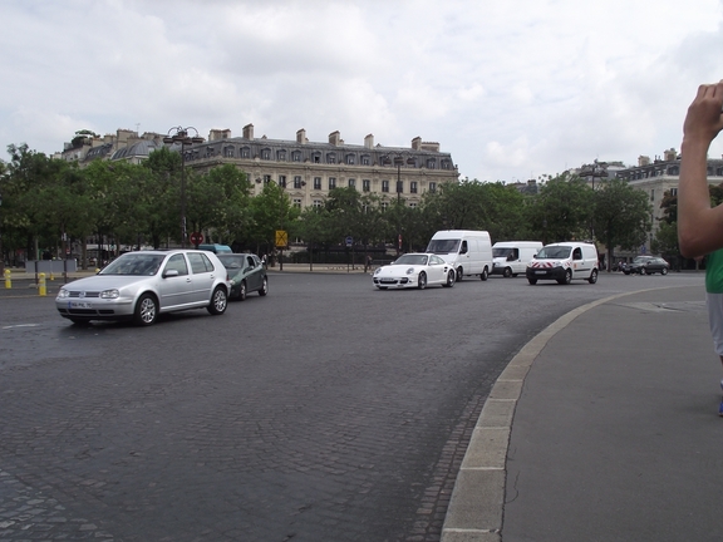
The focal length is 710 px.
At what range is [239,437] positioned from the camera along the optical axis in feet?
19.0

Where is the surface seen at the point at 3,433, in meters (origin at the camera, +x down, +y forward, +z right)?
(1.35, 5.95, -2.98)

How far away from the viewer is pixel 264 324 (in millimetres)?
14999

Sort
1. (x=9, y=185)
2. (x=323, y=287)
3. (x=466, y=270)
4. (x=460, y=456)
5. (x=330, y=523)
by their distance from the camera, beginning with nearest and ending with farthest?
(x=330, y=523) → (x=460, y=456) → (x=323, y=287) → (x=466, y=270) → (x=9, y=185)

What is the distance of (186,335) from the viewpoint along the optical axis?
513 inches

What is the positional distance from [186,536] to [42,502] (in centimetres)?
113

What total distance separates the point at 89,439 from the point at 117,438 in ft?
0.70

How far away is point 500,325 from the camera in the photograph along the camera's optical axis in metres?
14.5

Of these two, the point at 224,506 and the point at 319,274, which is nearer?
the point at 224,506

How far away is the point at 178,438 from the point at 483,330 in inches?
345

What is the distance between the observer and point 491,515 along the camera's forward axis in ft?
12.8

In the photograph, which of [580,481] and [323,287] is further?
[323,287]

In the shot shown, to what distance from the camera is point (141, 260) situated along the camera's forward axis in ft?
52.5

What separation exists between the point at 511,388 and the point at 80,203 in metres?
44.8

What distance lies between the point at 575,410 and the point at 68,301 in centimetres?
1105

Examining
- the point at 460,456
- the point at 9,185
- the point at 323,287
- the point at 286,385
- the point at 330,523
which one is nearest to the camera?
the point at 330,523

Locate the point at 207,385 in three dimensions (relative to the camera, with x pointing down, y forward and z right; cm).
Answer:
(129, 803, -173)

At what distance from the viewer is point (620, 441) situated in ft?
17.5

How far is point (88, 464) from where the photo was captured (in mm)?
5051

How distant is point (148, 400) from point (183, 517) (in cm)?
335

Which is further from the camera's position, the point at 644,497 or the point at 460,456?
the point at 460,456

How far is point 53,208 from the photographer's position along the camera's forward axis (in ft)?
149

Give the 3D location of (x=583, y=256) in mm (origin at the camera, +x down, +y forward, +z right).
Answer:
(-678, 33293, 10420)
